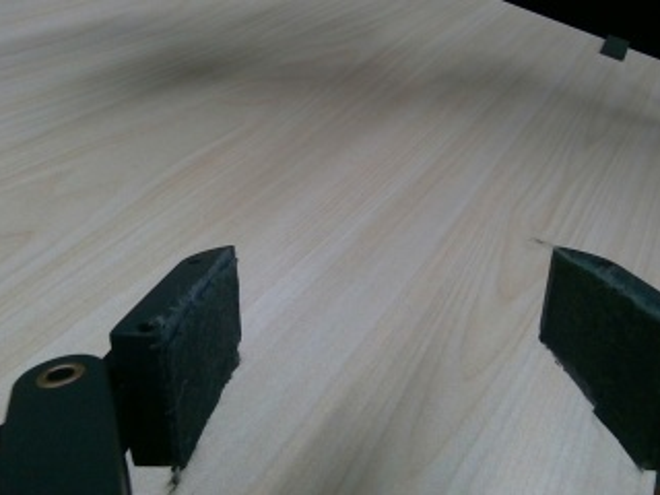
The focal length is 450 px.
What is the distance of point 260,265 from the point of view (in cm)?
18.5

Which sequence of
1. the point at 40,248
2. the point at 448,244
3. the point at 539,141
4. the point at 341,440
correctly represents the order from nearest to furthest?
the point at 341,440 < the point at 40,248 < the point at 448,244 < the point at 539,141

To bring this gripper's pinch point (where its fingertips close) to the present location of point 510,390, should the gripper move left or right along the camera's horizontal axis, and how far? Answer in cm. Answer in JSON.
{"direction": "right", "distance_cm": 5.0}

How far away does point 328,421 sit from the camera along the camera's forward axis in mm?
146

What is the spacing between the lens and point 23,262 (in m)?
0.173

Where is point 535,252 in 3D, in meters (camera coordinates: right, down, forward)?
(0.097, 0.002, 0.206)

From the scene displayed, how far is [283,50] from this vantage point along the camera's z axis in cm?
30.8

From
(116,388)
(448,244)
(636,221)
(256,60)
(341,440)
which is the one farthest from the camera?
(256,60)

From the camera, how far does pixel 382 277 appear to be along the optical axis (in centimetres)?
18.8

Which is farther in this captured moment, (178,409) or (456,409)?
(456,409)

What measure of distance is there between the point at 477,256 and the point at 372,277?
0.052 m

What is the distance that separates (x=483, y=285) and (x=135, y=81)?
222mm

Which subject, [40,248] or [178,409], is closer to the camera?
[178,409]

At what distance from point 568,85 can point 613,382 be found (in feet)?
1.033

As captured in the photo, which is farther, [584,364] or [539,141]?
[539,141]

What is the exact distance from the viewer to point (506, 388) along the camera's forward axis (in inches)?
6.28

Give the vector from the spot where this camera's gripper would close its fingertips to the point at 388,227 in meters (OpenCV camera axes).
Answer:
(0.012, -0.017, 0.094)

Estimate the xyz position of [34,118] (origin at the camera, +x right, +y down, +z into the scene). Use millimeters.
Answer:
(-147, -64, 229)

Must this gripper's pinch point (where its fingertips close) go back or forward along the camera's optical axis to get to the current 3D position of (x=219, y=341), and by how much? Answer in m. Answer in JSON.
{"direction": "back", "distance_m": 0.027}

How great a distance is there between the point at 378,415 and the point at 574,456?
6.8 centimetres

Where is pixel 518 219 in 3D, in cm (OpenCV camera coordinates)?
(9.5, -1.4, 22.1)

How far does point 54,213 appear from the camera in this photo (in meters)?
0.191

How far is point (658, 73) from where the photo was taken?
362 millimetres

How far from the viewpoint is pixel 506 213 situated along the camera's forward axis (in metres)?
0.222

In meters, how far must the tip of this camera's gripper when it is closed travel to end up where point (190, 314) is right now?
0.054

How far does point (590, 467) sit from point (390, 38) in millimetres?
309

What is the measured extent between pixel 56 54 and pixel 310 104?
0.498 feet
